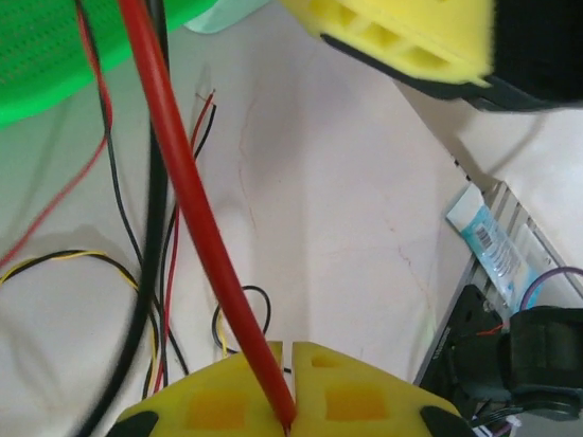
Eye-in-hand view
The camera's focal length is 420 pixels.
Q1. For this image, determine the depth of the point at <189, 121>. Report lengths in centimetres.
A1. 36 cm

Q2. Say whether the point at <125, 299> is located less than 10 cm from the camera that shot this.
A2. No

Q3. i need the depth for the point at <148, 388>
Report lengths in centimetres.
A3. 28 cm

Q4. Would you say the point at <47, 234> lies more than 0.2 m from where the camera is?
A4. Yes

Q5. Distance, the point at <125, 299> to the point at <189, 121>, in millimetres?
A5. 163 mm

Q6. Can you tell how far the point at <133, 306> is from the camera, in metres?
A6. 0.29 m

